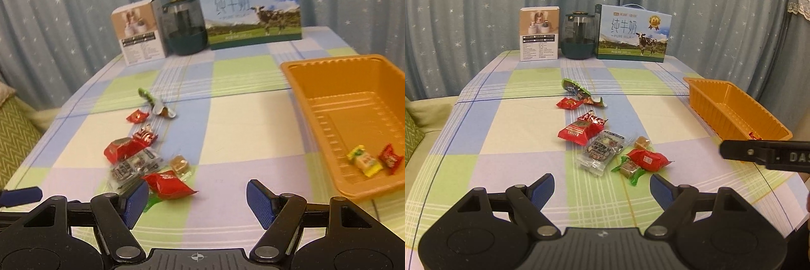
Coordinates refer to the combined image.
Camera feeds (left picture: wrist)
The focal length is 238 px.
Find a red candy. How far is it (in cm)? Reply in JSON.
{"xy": [171, 183], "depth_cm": 27.7}
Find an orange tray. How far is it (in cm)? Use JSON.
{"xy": [318, 79], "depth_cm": 36.7}
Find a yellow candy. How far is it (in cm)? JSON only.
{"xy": [364, 160], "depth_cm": 24.0}
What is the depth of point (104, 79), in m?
0.687
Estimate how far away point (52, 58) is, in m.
1.039
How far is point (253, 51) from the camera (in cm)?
60.1
